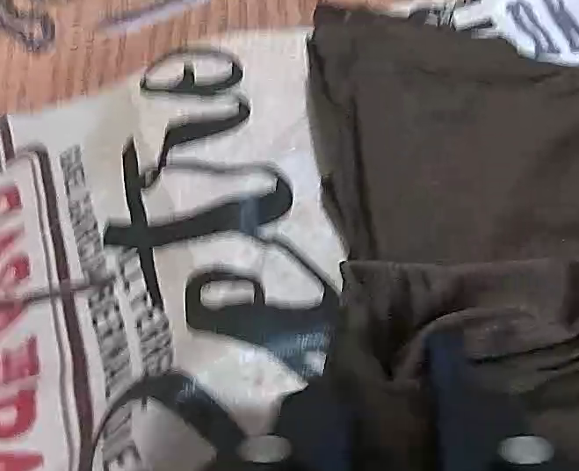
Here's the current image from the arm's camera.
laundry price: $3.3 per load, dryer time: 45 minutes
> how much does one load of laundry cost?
one load of laundry costs $3.3.
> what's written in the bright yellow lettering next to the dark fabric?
the big lettering next to the fabric is black, not yellow.
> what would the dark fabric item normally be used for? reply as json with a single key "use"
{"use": "probably wearing as clothing"}
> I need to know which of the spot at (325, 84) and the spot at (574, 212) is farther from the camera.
The spot at (325, 84)
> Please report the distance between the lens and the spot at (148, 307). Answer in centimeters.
19.1 cm
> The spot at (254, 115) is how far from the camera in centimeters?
22.0 cm
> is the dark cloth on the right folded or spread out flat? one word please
folded
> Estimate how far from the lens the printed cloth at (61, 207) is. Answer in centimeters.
24.2 cm
